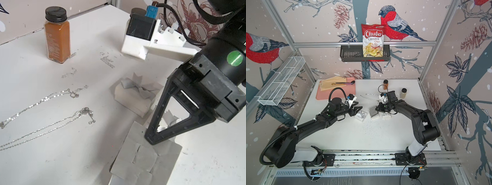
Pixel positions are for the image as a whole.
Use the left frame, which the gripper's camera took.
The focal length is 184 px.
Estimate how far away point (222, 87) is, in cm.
17.3
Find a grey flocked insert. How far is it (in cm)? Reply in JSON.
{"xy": [145, 167], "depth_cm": 22.4}
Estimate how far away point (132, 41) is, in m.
0.216
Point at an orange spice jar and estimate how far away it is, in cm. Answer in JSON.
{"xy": [57, 34], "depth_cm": 38.6}
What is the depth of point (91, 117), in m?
0.345
